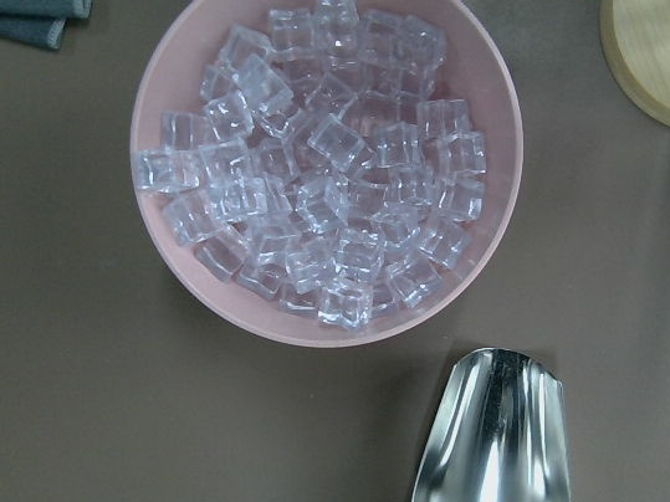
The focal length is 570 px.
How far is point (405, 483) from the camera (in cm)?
39.2
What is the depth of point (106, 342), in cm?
39.7
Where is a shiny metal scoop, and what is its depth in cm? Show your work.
Location: (490, 500)
Endpoints: (418, 472), (567, 472)
Apparent size = 567 - 418 = 149 px
Physical size ~ 9.3 cm
Depth = focal length * physical size / apparent size = 570 * 9.3 / 149 = 35.6 cm
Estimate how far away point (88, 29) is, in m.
0.388
